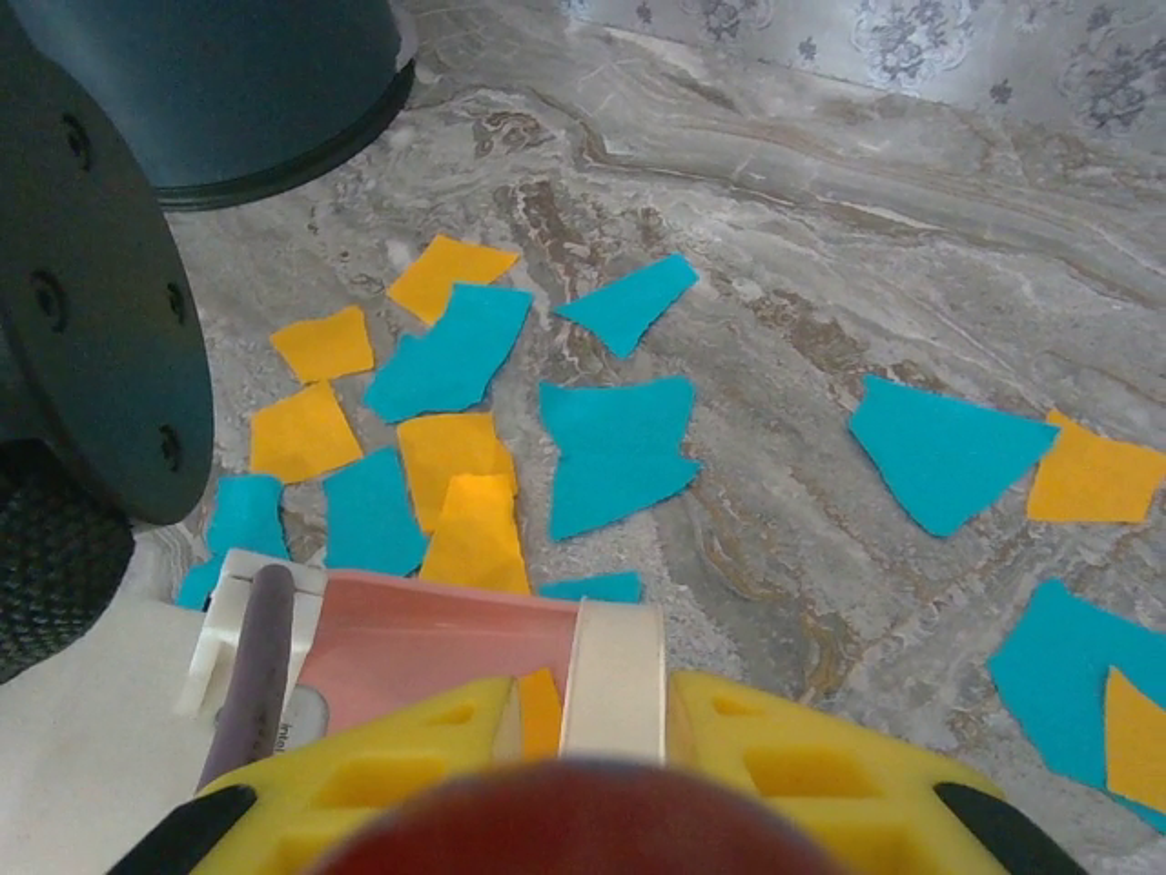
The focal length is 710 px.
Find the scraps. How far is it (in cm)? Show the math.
Pixel: (616, 447)
Endpoints: (556, 461), (681, 452)
Size in pixels = √((681 - 556)² + (461 - 452)²) = 125 px
Real size ≈ 5.5 cm
Distance = focal length × real size / size in pixels = 710 × 5.5 / 125 = 31.2 cm
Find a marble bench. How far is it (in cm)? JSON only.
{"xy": [820, 219], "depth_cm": 38.2}
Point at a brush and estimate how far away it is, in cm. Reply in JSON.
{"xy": [616, 675], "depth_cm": 8.7}
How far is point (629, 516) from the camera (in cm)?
29.7
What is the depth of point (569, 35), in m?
0.50
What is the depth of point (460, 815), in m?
0.06
